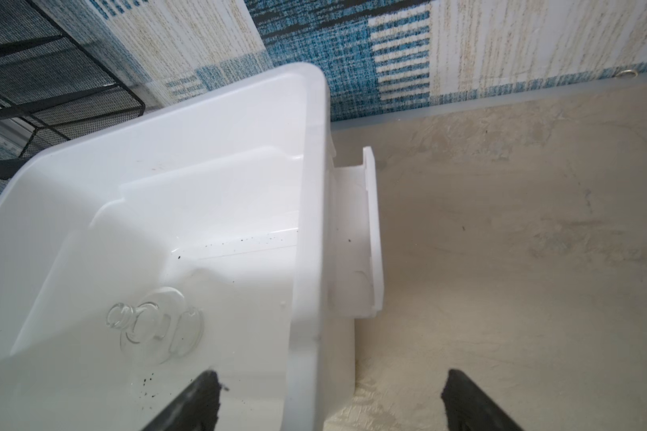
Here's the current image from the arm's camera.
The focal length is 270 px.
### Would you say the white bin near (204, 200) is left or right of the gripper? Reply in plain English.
Looks like left.

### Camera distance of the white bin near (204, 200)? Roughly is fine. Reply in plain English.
The camera is 0.31 m from the white bin near (204, 200).

